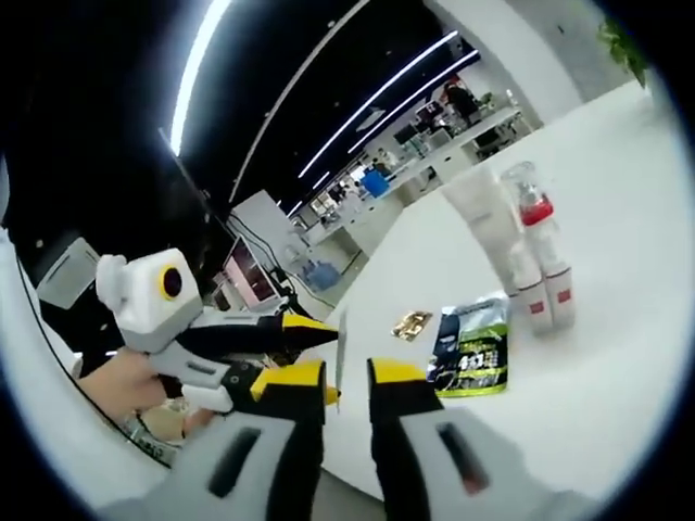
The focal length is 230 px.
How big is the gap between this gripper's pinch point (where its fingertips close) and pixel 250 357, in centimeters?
11.2

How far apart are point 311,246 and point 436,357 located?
3700mm

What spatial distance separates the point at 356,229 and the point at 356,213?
227 mm

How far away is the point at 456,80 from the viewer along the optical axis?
363.3cm

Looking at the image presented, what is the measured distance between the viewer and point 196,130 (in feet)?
6.51

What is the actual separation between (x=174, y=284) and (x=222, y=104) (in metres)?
2.85

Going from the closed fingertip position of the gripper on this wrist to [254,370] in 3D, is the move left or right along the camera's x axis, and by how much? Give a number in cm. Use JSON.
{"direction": "left", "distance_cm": 6.7}

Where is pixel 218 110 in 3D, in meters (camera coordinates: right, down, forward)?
(-1.496, -1.760, 1.953)

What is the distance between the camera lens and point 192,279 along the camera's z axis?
0.16 m

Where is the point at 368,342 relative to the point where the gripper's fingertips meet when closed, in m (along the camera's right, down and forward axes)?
(0.035, 0.112, 0.307)

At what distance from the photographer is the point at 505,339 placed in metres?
0.21

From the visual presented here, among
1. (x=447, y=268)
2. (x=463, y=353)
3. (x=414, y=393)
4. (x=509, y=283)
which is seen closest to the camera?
(x=414, y=393)

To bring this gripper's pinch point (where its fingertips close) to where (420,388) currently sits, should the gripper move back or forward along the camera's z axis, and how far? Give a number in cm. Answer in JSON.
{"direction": "back", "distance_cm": 5.5}

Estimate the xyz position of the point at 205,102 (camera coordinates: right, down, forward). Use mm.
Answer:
(-1521, -1706, 1687)

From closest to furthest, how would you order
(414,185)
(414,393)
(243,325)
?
(414,393) → (243,325) → (414,185)

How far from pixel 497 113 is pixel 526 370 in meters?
3.43

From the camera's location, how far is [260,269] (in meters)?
0.66

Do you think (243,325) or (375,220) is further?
(375,220)

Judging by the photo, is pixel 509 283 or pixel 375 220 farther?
pixel 375 220

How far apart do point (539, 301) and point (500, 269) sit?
6.6 centimetres

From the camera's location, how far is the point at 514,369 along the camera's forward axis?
0.560 ft

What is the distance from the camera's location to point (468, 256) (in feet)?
1.36

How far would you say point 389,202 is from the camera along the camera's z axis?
278.4 centimetres

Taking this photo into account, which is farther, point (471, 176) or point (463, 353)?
point (463, 353)

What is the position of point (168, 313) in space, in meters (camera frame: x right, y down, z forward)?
(-0.129, 0.040, 0.127)

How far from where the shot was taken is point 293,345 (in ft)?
0.58

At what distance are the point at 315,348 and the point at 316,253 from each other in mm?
3402
